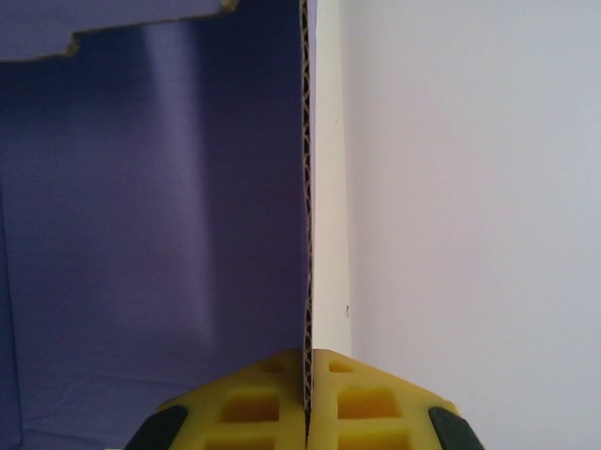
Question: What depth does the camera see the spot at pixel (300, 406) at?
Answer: 2.6 in

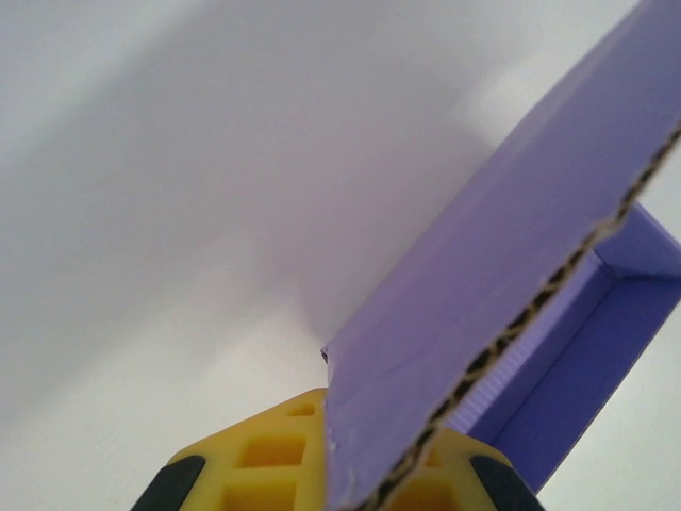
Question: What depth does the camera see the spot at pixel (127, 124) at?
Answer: 8.7 in

